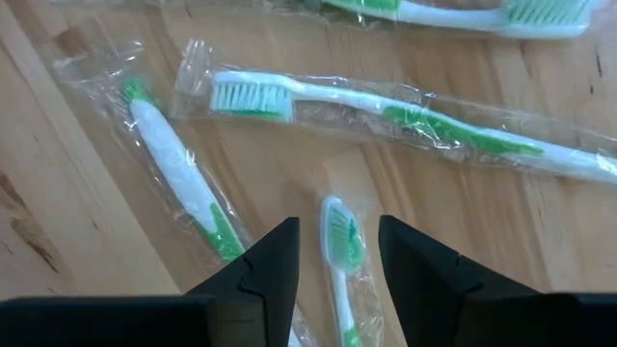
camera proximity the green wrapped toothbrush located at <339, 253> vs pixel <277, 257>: pixel <277, 257>
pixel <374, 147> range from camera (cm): 12.8
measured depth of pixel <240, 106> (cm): 11.7
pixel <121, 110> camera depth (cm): 12.7
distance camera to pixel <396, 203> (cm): 13.4
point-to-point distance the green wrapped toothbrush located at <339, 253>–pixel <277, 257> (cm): 6.6
